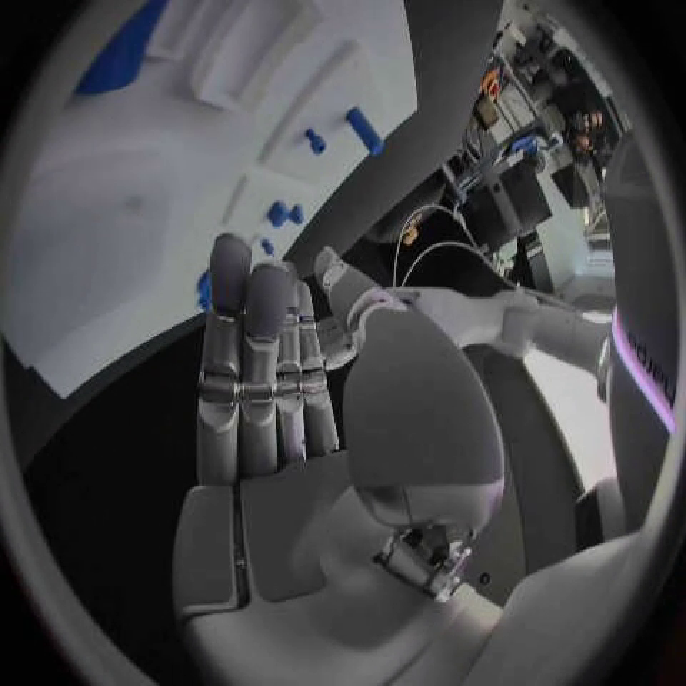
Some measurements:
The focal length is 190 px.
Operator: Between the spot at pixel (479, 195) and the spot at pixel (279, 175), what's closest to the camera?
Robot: spot at pixel (279, 175)
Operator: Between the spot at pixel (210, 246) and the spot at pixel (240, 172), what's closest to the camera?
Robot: spot at pixel (240, 172)
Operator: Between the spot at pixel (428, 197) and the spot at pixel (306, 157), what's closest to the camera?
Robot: spot at pixel (306, 157)
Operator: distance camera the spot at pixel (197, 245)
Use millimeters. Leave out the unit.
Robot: 159
